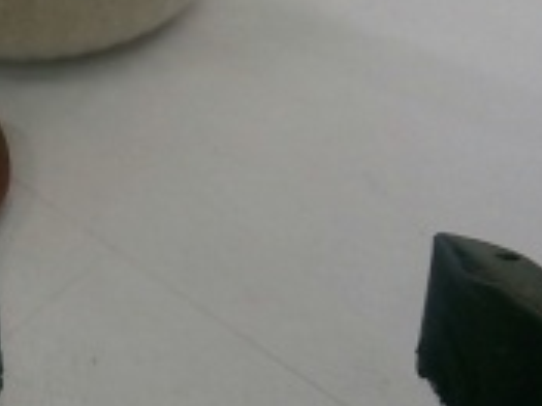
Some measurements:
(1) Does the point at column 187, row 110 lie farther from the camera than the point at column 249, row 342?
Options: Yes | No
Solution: Yes
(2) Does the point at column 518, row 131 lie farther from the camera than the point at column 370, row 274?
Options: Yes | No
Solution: Yes
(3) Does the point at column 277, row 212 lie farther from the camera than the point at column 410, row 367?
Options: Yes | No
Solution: Yes
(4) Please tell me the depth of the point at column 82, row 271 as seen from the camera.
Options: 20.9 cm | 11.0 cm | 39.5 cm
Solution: 20.9 cm
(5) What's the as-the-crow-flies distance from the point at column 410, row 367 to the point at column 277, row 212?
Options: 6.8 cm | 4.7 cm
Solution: 6.8 cm
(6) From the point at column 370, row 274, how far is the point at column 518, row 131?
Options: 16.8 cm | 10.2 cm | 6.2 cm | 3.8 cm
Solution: 10.2 cm
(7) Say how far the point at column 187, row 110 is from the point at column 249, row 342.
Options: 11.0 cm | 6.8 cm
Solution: 11.0 cm
